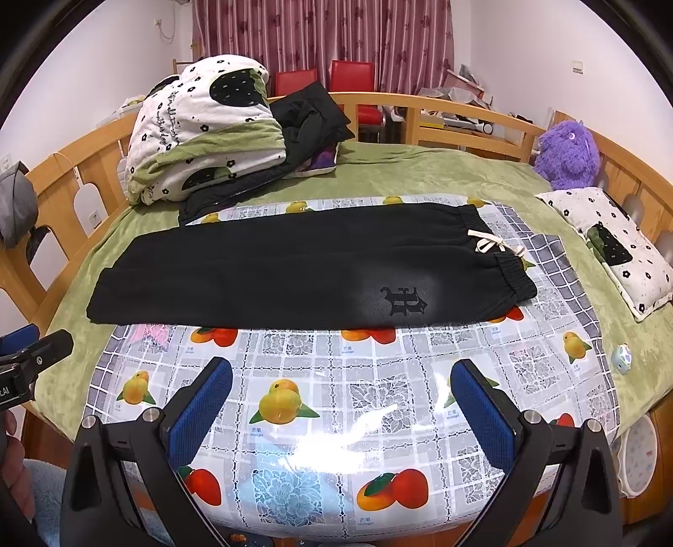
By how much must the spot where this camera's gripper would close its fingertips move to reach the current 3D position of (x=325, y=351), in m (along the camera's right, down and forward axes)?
(-0.024, 0.056, 0.228)

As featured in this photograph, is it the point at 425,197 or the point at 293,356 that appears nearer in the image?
the point at 293,356

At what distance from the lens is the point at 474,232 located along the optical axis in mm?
508

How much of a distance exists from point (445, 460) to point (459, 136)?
1.245 m

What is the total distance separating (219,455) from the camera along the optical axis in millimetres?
242

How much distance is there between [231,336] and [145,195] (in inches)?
27.45

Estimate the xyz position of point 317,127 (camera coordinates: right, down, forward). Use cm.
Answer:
(-7.8, -50.8, 71.4)

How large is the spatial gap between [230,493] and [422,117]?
2.008 m

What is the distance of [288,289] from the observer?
41.9cm

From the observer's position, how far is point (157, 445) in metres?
0.051

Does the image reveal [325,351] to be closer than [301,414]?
No

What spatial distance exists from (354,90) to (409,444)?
232.3cm

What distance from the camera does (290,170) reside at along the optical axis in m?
0.712

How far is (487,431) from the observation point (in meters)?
0.073

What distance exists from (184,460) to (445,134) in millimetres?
1299

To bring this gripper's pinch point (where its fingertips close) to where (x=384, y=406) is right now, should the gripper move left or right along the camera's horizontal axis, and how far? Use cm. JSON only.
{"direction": "right", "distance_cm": 5.2}

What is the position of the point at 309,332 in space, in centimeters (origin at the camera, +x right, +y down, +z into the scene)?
(-4.8, 6.9, 38.1)

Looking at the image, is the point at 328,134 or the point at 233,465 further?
the point at 328,134

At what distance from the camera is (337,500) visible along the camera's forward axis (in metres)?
0.213

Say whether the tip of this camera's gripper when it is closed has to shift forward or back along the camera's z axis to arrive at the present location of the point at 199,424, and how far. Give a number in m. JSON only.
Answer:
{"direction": "back", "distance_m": 0.054}

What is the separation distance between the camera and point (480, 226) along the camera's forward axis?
0.528m

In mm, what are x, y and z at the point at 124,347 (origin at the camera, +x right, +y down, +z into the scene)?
(-397, 112, 338)

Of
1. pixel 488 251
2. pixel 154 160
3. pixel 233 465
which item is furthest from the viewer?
pixel 154 160

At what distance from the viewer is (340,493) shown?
0.219 m

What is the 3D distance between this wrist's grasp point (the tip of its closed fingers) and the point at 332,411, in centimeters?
20.2

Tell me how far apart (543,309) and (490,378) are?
0.210m

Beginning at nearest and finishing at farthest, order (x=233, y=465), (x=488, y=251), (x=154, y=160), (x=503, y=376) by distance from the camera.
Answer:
(x=233, y=465), (x=503, y=376), (x=488, y=251), (x=154, y=160)
